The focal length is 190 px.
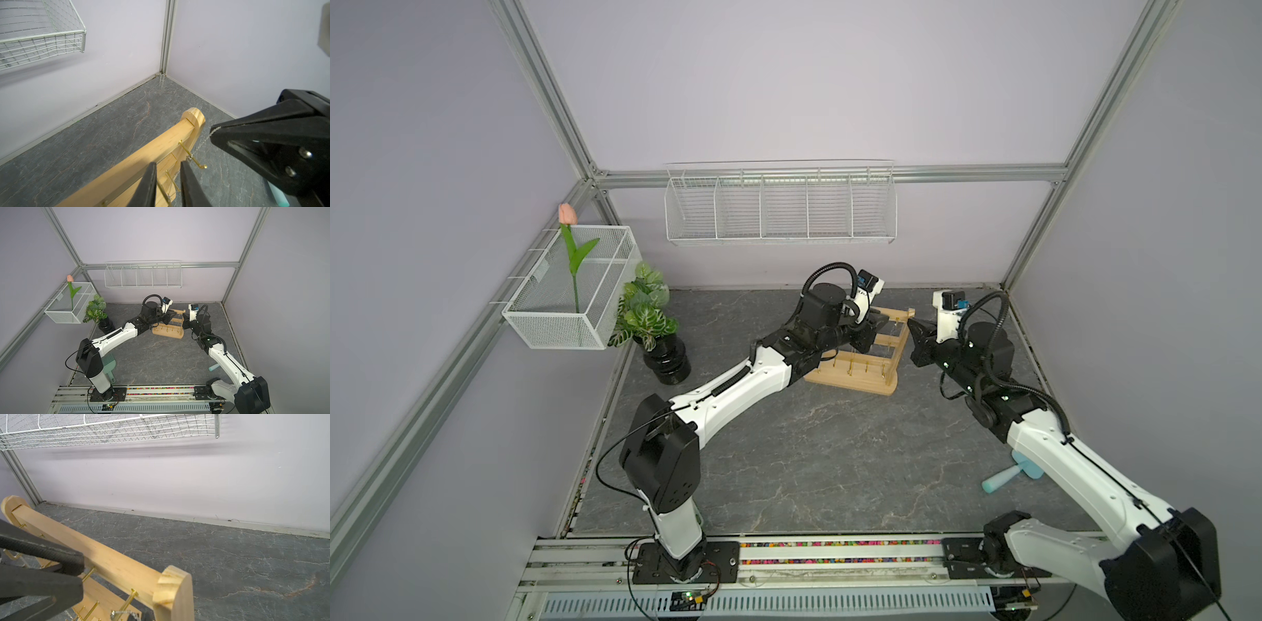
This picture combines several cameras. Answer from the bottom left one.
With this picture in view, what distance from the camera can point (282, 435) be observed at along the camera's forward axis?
0.41m

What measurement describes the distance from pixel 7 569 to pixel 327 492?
1.782ft

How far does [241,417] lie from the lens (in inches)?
16.12

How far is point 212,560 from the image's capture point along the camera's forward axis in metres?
0.46

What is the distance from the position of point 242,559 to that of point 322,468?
0.722ft

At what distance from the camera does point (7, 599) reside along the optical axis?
3.94 inches

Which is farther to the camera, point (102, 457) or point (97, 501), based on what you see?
point (97, 501)

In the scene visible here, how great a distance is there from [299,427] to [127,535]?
1.412ft

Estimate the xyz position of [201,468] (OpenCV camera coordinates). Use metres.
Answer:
(0.085, -0.111, 0.496)

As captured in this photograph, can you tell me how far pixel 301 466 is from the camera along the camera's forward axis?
0.43 metres

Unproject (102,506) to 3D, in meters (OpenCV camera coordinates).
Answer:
(-0.231, -0.038, 0.680)

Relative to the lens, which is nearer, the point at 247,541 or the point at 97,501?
the point at 247,541

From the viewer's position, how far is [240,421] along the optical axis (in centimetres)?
41.4

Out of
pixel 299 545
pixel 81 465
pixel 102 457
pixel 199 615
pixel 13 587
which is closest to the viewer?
pixel 13 587

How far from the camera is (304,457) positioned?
417 millimetres

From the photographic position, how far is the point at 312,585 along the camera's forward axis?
0.40 m

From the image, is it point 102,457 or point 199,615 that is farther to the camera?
point 102,457

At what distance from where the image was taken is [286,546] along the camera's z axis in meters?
0.47

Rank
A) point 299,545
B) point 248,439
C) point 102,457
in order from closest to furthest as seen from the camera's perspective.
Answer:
point 248,439 < point 299,545 < point 102,457

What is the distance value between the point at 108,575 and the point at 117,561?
12mm

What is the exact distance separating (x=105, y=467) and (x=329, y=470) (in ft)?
1.71

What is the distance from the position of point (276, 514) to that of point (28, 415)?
0.72 metres

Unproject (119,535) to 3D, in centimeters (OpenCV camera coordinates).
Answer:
(-13.5, 4.8, 55.1)
